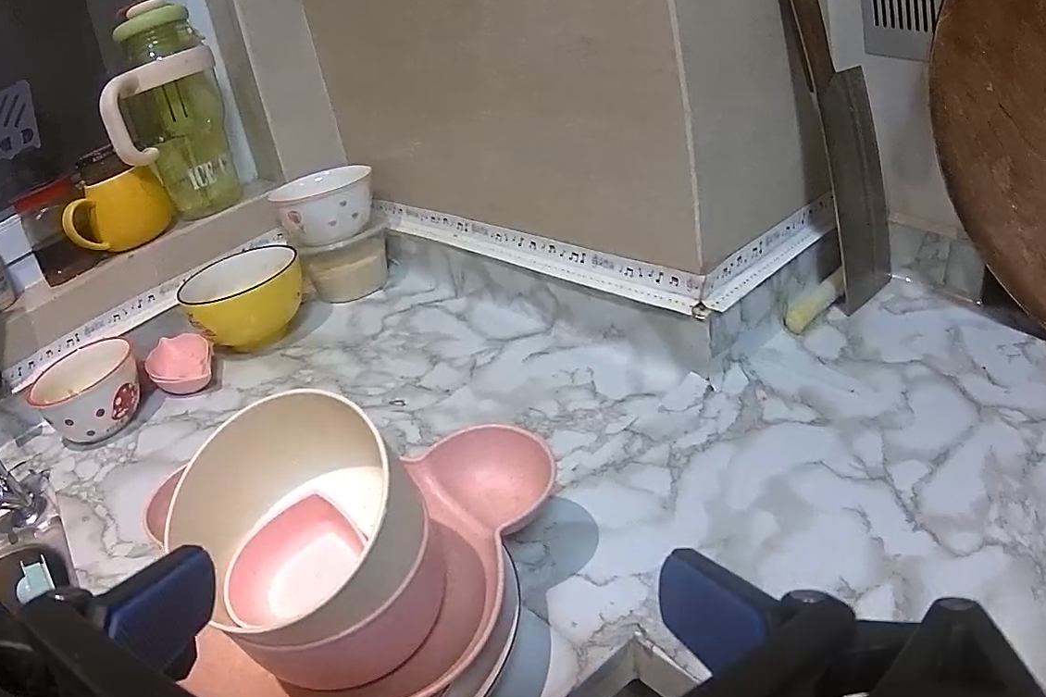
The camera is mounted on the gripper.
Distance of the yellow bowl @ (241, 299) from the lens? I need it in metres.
0.613 metres

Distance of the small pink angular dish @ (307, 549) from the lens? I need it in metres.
0.312 metres

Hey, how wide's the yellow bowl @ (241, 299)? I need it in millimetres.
113 millimetres

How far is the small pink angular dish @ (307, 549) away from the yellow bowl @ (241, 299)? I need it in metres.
0.361 metres

